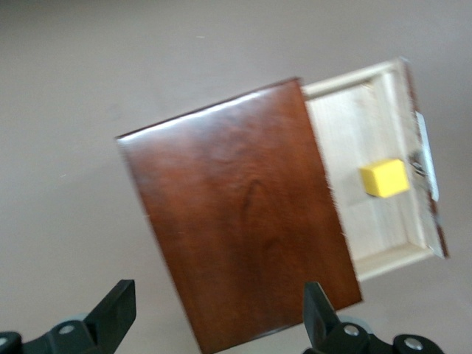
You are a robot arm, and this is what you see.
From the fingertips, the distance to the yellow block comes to 38 cm.
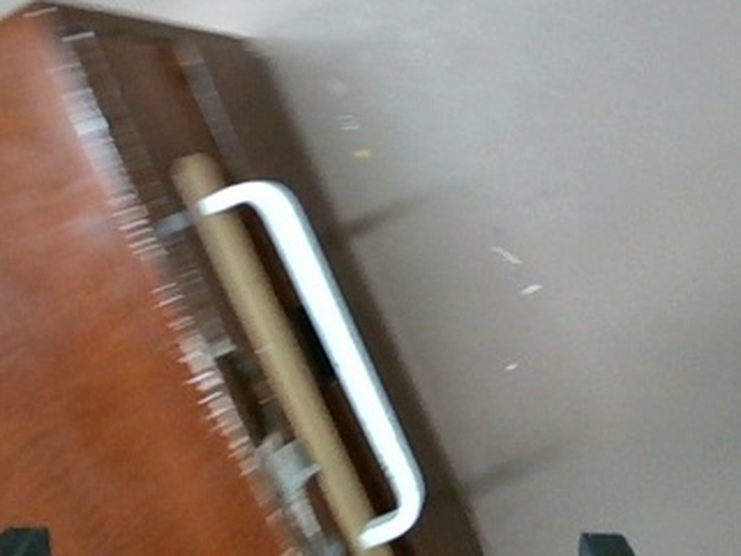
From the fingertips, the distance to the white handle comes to 22 cm.
